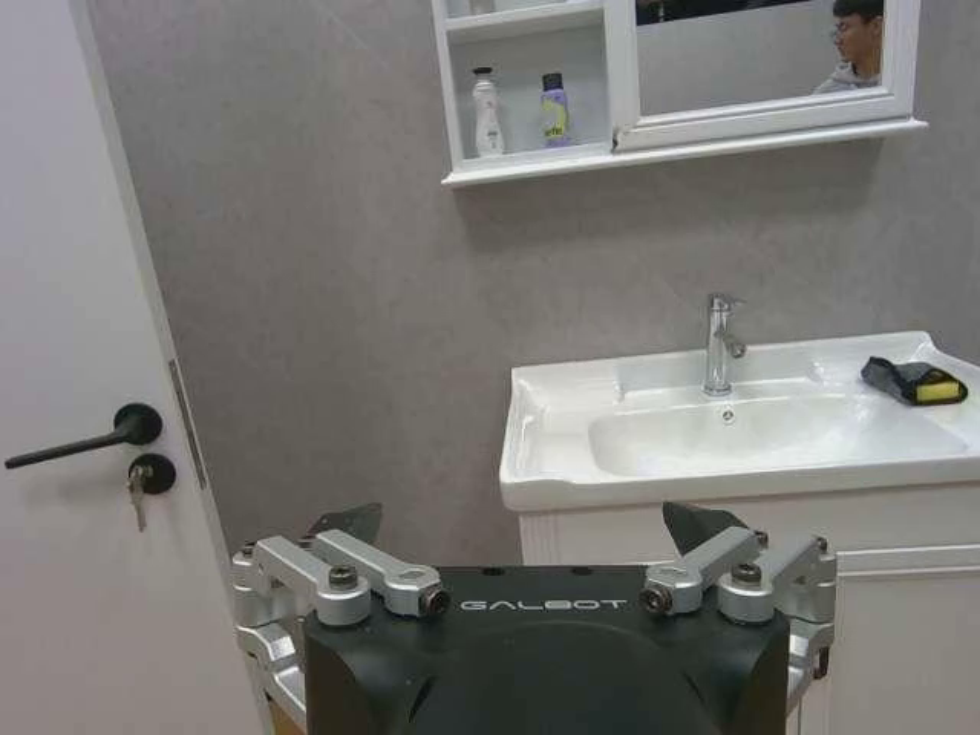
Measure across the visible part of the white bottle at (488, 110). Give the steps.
Actual span ≈ 14.5 cm
Edges: (487, 67), (490, 154)
Span in pixels = √((490 − 487)² + (154 − 67)²) = 87 px
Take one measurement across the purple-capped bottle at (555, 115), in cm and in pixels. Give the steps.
Actual span ≈ 12.0 cm
Edges: (555, 72), (555, 146)
Span in pixels = 146 − 72 = 74 px
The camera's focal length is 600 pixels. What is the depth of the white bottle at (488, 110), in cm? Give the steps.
Distance from the camera = focal length × actual span ÷ span in pixels = 600 × 14.5 ÷ 87 = 100.0 cm
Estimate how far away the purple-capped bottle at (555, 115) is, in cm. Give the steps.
Distance from the camera = focal length × actual span ÷ span in pixels = 600 × 12.0 ÷ 74 = 97.3 cm
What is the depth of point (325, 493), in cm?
134.8
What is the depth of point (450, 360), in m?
1.24
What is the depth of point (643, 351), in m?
1.21
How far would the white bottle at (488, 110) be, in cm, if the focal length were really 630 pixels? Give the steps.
Distance from the camera = focal length × actual span ÷ span in pixels = 630 × 14.5 ÷ 87 = 105.0 cm
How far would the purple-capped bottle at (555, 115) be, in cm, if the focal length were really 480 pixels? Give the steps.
Distance from the camera = focal length × actual span ÷ span in pixels = 480 × 12.0 ÷ 74 = 77.8 cm
